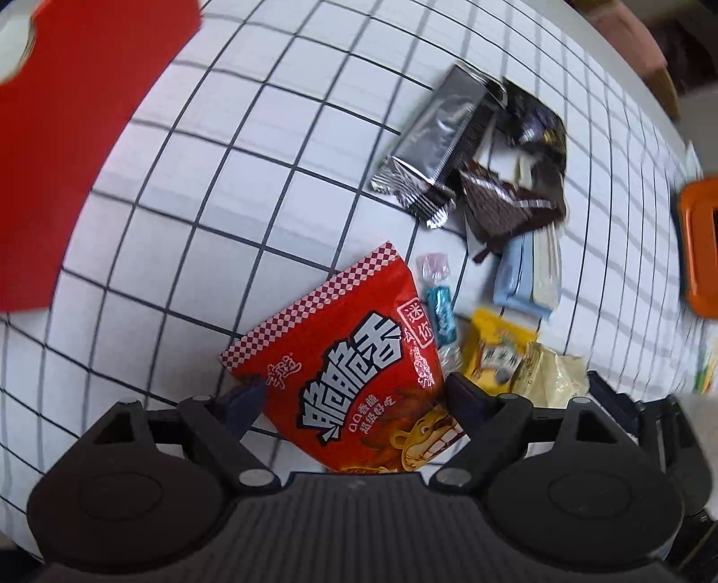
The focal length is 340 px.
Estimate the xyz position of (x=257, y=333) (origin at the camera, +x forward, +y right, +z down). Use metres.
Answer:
(0.149, -0.045, 0.015)

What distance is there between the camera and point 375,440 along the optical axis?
140mm

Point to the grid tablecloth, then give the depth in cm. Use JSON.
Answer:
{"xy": [225, 202], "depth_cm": 15.9}

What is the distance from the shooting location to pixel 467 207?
0.171 metres

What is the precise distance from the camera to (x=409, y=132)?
16.6 cm

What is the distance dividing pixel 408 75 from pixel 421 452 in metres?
0.223

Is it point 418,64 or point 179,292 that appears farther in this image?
point 418,64

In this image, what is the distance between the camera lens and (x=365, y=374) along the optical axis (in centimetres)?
13.9

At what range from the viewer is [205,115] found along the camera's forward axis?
0.504 ft

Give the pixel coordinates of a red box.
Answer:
[67, 157]

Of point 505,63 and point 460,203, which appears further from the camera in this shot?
point 505,63

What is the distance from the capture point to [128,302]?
146mm

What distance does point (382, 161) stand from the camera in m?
0.172

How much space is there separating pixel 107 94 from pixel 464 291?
0.761 feet

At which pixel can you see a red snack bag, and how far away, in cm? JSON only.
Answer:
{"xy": [350, 372], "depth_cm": 13.9}

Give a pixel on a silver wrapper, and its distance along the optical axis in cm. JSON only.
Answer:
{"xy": [440, 139], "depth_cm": 16.8}

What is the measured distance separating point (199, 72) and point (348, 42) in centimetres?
9.7

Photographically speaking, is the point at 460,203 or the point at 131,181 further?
the point at 460,203

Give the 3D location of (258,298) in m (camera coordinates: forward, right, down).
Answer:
(0.165, -0.048, -0.001)

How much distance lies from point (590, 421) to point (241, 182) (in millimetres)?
181

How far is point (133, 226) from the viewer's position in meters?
0.146
